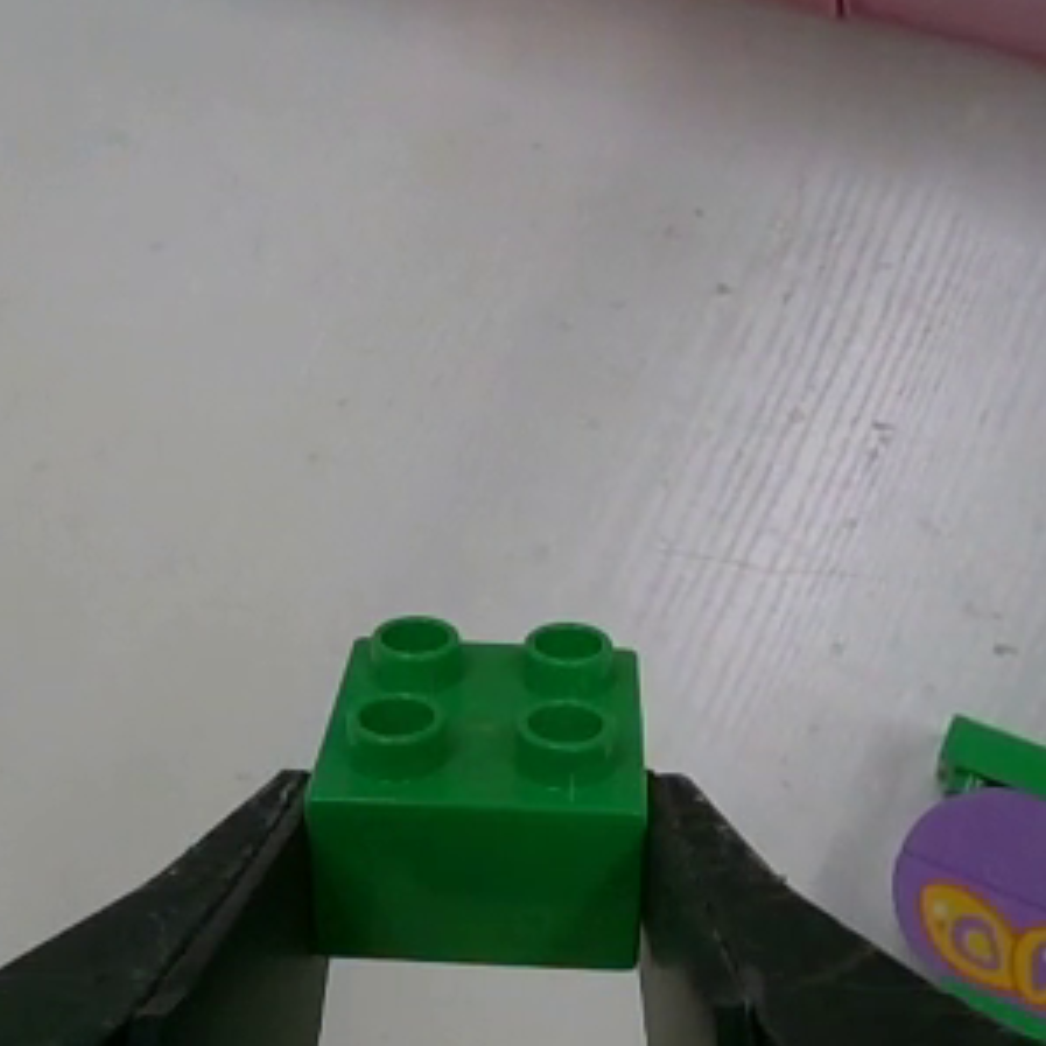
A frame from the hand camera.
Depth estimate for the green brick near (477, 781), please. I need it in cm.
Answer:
From the lens, the green brick near (477, 781) is about 13.2 cm away.
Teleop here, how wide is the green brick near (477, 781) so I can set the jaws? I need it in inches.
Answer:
To fit around the green brick near (477, 781), the fingers should spread 1.3 in.
